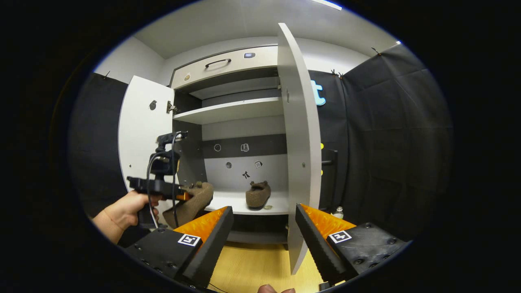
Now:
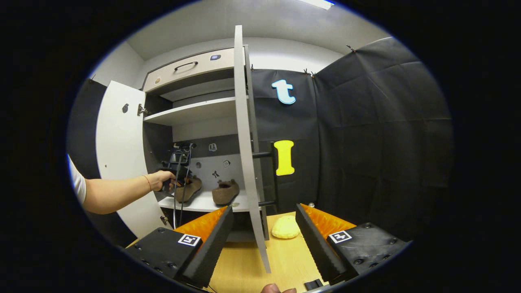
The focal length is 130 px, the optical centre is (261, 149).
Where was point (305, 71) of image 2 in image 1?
[332, 71]
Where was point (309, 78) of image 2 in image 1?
[337, 79]
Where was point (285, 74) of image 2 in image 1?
[313, 74]
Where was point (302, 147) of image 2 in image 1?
[331, 150]
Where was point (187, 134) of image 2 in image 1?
[218, 133]
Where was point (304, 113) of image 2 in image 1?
[334, 115]
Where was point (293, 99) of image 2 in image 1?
[323, 100]
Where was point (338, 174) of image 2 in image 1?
[364, 178]
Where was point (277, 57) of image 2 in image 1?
[304, 57]
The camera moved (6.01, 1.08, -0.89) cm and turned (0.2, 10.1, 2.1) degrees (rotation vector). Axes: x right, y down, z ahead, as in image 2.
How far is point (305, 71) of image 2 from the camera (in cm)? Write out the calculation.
Same point in image 1: (332, 71)
Lens distortion: too large to triangulate
Depth by eye ~ 110.5 cm
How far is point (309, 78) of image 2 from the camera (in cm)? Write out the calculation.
Same point in image 1: (337, 79)
Lens distortion: too large to triangulate
Depth by eye ~ 110.2 cm
